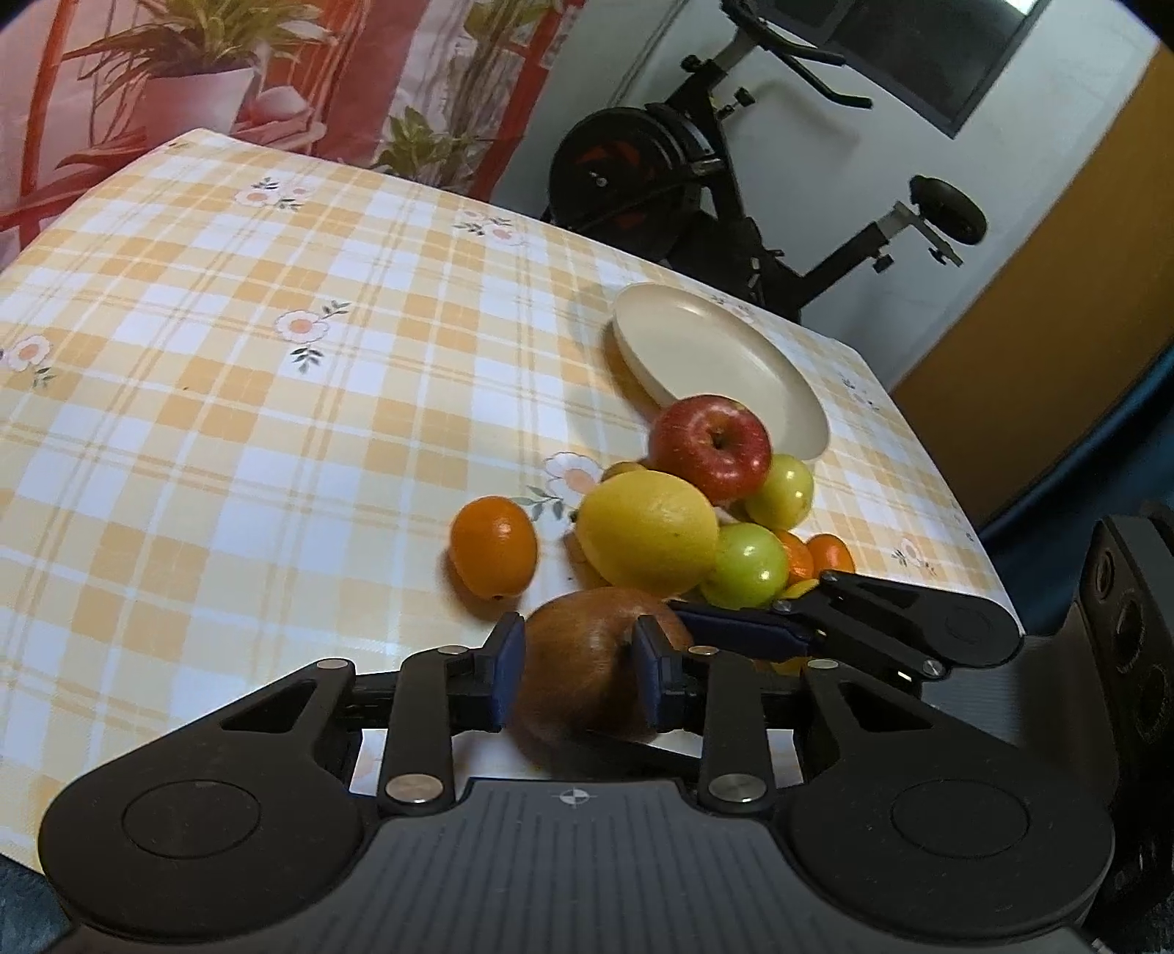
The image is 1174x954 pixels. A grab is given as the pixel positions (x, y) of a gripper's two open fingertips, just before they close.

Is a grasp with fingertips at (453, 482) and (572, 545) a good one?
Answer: No

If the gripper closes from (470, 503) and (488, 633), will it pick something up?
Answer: Yes

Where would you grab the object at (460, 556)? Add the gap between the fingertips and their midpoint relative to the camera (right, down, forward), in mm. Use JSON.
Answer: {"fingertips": [[421, 526], [547, 600]], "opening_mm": 60, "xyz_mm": [-37, 27, 222]}

